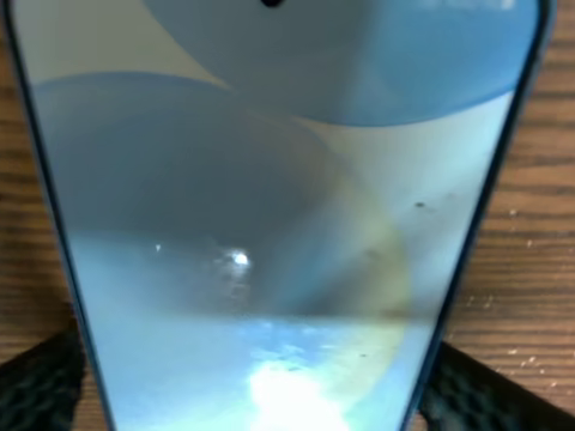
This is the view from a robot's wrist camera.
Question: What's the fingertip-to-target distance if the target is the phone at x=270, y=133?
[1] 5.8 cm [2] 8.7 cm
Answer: 1

